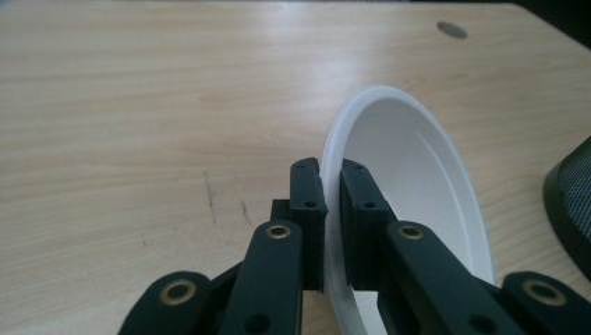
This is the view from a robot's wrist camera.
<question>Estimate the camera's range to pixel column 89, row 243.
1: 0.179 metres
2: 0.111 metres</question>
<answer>1</answer>
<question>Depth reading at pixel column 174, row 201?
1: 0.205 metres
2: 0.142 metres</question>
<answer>1</answer>
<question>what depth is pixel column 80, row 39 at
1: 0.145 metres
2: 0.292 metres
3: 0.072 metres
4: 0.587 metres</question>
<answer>2</answer>
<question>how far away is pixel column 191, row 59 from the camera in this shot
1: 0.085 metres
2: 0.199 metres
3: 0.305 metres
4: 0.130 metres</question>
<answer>3</answer>
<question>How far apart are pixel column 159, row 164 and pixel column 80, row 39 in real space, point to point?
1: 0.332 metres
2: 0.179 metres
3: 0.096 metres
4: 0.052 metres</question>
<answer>2</answer>
